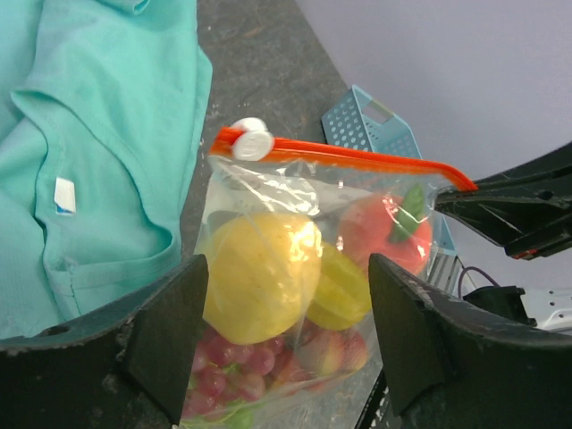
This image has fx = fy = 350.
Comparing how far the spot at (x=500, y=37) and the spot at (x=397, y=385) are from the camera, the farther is the spot at (x=500, y=37).
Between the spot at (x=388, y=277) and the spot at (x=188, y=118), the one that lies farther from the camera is the spot at (x=188, y=118).
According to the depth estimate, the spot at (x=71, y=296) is 0.21 m from the camera.
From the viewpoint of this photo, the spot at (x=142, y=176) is 0.30 m away.
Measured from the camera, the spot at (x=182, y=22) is 0.40 m away.
